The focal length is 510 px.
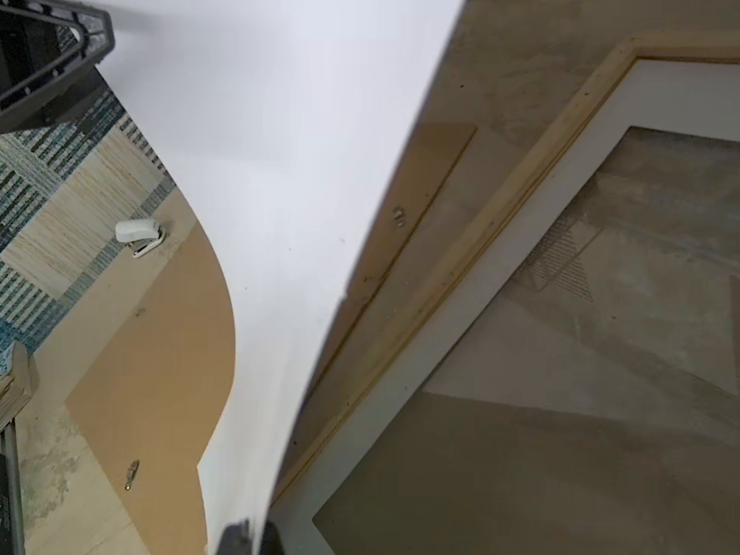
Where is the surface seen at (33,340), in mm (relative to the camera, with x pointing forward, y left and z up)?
(712, 533, -95)

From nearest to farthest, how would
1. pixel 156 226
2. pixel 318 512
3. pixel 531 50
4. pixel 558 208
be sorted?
1. pixel 318 512
2. pixel 558 208
3. pixel 531 50
4. pixel 156 226

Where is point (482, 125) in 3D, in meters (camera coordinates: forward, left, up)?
(0.446, -0.086, 0.117)

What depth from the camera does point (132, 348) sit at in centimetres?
51.5

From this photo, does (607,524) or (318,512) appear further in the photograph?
(318,512)

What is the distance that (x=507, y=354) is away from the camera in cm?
32.3

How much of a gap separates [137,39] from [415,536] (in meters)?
0.269

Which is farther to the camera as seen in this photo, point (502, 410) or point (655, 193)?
point (655, 193)

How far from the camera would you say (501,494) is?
28.2 centimetres

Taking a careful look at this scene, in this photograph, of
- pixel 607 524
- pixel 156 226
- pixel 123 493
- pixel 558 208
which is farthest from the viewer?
pixel 156 226

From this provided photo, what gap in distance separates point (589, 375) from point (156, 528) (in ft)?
1.012

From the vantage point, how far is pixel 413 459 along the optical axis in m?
0.312

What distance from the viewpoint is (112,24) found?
195 millimetres

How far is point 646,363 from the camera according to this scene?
0.290 m

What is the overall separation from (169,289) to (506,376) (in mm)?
381

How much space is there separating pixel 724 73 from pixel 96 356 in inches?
23.43

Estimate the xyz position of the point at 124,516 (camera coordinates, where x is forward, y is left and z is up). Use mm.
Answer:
(389, 202, -187)

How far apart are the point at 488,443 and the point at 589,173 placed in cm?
17.9

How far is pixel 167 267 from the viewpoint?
0.577m

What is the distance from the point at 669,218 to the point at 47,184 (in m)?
0.715

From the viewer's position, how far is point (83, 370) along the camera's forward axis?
1.791ft

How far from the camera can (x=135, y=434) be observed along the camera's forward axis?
0.437m

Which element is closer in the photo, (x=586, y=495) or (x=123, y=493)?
(x=586, y=495)
